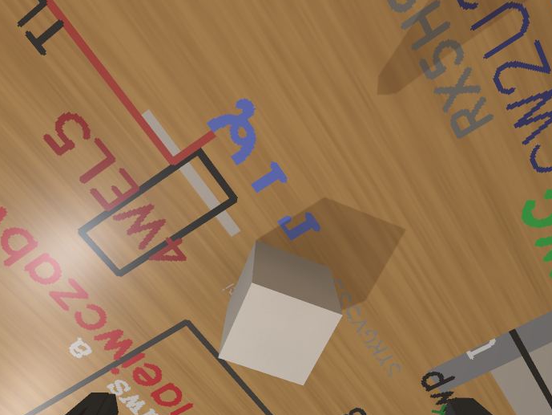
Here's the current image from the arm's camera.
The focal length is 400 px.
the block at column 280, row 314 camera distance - 15.9 cm
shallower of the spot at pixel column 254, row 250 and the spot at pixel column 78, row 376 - the spot at pixel column 254, row 250
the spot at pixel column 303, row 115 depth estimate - 17.0 cm
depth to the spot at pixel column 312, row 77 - 16.5 cm
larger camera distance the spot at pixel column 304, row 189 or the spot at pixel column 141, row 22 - the spot at pixel column 304, row 189
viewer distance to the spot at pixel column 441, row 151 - 17.6 cm
